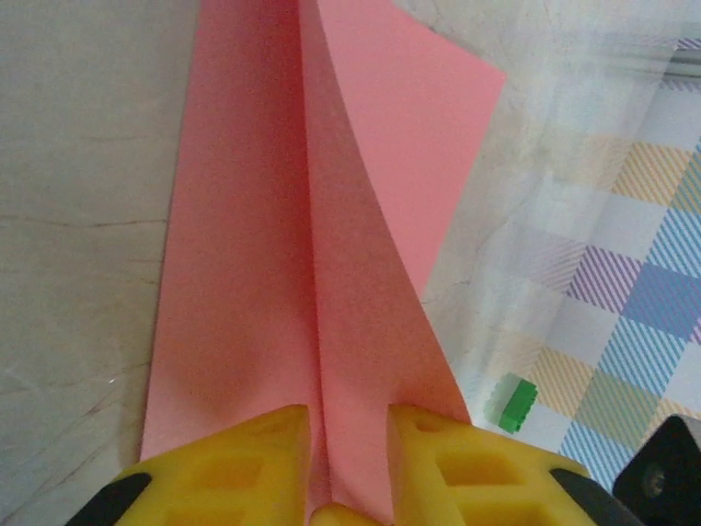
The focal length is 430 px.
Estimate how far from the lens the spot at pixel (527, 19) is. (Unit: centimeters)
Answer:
14.9
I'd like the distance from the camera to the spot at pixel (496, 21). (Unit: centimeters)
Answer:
13.1
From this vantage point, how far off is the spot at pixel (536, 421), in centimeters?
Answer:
67.1
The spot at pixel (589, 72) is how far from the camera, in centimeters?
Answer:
25.1
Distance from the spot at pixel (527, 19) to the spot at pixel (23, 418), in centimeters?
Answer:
17.8
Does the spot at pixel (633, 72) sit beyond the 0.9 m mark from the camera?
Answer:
no
